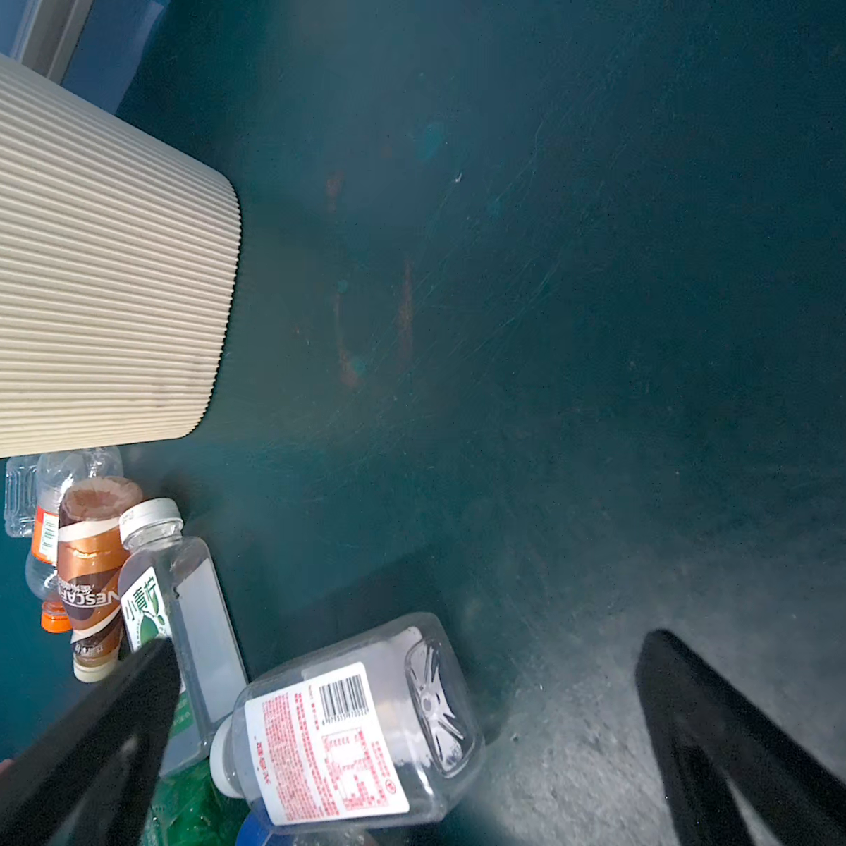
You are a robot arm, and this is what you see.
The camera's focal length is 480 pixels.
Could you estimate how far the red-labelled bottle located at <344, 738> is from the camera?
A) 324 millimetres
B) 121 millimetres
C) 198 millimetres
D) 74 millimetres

C

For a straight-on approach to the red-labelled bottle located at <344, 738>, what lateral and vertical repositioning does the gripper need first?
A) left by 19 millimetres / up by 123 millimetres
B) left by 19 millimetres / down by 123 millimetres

B

